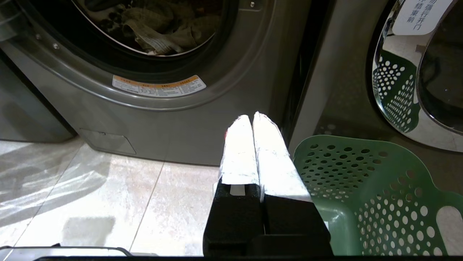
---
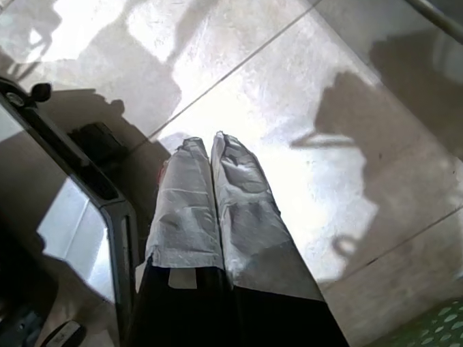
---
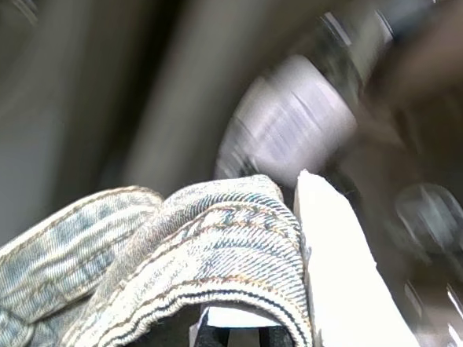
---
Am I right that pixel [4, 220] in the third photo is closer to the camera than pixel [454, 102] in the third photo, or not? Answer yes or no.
no

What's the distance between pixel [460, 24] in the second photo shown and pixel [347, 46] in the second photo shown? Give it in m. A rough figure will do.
approx. 0.31 m

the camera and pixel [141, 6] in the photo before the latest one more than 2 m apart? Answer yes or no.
no

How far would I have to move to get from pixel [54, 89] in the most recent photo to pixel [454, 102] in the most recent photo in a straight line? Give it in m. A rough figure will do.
approx. 0.33 m

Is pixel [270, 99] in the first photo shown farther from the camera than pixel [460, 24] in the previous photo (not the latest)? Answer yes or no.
yes

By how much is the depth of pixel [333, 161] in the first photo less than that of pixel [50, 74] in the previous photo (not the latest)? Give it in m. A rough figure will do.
0.11 m

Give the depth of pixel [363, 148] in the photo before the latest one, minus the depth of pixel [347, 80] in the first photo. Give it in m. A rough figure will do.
0.18 m

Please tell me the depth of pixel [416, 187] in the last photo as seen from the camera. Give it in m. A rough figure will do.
approx. 0.42 m

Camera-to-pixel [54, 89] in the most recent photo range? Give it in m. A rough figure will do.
approx. 0.45 m

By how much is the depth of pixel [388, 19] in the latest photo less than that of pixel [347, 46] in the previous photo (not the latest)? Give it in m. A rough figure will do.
0.29 m

